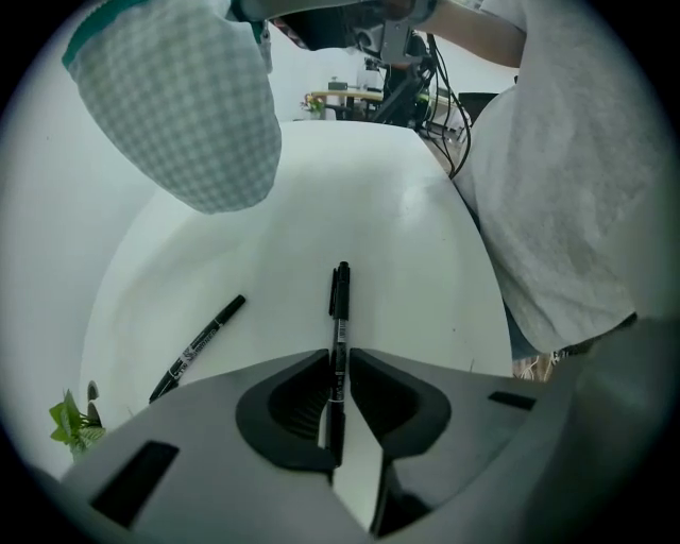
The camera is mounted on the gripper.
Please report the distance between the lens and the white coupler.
I can't see the white coupler here.

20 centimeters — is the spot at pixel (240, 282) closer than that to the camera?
yes

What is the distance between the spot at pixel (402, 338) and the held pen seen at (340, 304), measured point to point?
5.2 centimeters

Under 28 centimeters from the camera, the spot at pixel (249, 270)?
yes

